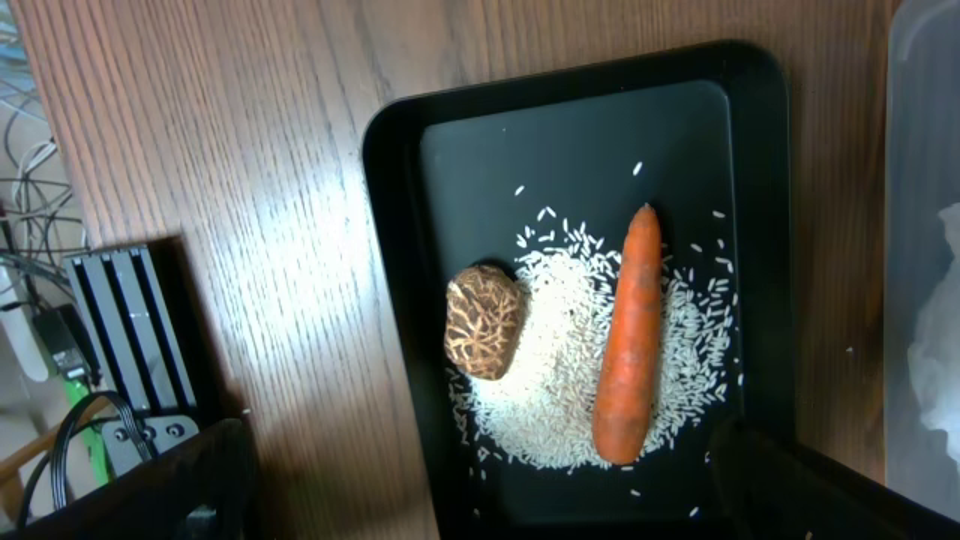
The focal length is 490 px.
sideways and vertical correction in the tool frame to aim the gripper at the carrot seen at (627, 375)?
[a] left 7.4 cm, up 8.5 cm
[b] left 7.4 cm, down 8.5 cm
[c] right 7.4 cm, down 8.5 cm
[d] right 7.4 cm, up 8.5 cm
[c] right 7.4 cm, down 8.5 cm
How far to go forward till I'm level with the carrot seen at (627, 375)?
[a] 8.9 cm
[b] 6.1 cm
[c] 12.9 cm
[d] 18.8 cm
[c] 12.9 cm
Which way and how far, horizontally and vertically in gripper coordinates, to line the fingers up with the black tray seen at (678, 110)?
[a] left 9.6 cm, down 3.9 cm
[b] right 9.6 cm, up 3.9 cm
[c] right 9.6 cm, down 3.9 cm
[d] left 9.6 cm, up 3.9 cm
[b] right 9.6 cm, up 3.9 cm
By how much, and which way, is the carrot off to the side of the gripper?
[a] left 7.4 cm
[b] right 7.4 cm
[b] right 7.4 cm
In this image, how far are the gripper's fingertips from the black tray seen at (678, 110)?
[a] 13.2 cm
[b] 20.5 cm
[b] 20.5 cm
